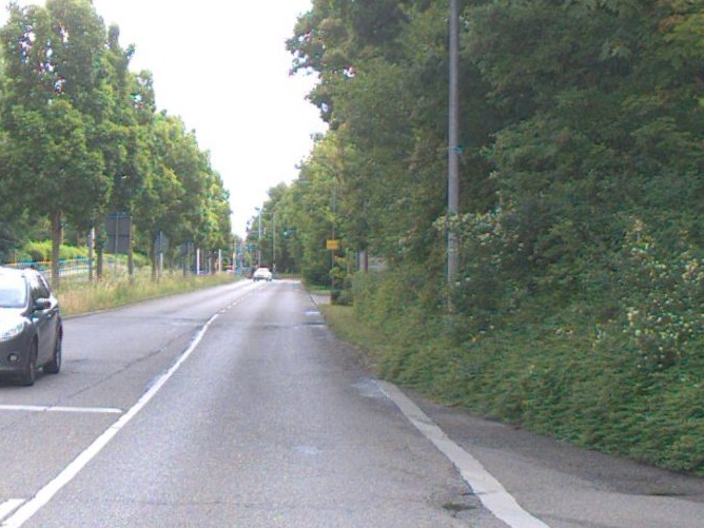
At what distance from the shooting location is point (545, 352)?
1841cm

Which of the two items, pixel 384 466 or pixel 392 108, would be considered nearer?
pixel 384 466

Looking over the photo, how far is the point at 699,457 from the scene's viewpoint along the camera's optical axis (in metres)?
14.3

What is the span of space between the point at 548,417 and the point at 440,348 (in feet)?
17.7

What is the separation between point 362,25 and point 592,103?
6675 mm

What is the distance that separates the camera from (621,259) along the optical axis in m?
16.5

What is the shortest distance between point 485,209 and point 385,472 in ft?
39.3

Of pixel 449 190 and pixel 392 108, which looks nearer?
pixel 449 190

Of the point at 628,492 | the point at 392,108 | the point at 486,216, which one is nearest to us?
the point at 628,492

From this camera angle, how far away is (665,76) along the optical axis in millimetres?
19820

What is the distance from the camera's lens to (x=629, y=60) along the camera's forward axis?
20.8 meters

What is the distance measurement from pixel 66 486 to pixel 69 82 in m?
46.1

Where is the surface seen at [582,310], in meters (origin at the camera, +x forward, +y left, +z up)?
(18.21, -2.40, -0.46)

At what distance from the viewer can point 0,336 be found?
21152 mm

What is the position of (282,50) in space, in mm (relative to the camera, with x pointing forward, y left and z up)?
(52576, 2134, 6290)

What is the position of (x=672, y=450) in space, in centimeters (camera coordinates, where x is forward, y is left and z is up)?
(1464, -267, -149)

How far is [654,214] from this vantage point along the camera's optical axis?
18.6m

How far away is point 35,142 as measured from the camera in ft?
183

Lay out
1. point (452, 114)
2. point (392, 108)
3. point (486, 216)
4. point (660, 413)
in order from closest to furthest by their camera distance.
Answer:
point (660, 413)
point (486, 216)
point (452, 114)
point (392, 108)

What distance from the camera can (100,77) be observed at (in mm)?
58350

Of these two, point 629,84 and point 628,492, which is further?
point 629,84

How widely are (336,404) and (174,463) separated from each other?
682 centimetres

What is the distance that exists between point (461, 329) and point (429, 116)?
4.72 meters
